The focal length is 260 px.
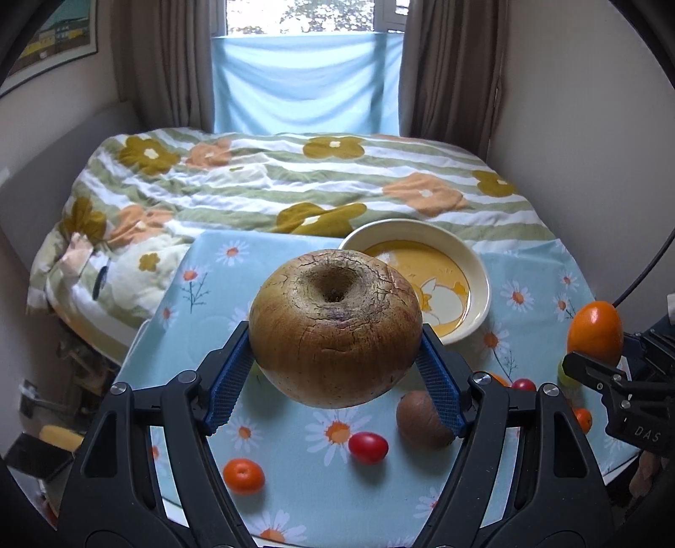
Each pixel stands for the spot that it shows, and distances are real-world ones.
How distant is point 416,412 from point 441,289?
17.3 centimetres

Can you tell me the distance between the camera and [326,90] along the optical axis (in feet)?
4.218

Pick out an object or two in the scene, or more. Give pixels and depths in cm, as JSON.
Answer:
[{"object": "apple", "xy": [336, 325], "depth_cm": 8.3}]

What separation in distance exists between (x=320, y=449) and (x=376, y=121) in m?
1.622

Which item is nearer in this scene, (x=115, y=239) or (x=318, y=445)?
(x=318, y=445)

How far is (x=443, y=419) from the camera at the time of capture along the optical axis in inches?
2.81

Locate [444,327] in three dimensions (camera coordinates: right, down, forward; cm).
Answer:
(12.5, 8.1, 27.6)

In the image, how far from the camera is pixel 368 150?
3.395ft

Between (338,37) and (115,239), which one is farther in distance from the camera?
(338,37)

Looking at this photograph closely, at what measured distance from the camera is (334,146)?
1054 millimetres

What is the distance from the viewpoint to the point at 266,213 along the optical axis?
75.0 centimetres

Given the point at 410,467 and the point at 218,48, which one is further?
the point at 218,48

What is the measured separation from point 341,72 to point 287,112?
401mm

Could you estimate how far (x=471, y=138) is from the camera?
4.199ft

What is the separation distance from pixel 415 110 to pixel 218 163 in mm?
1092

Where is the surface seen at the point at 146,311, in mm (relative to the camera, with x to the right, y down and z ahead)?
(-468, 133, 505)

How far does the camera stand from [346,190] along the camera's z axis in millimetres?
837

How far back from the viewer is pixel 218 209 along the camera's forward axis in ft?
2.542
